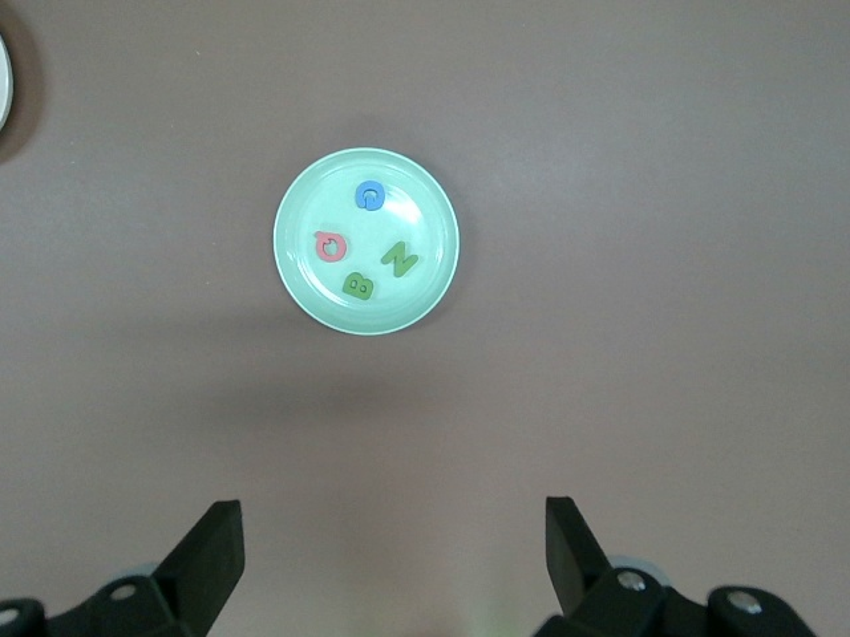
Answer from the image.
Input: teleop here, will the mint plate fit between the pads at 300 mm open?
Output: yep
Input: Need depth of the mint plate from the camera. Give it in millimetres. Leave out the unit.
Output: 551
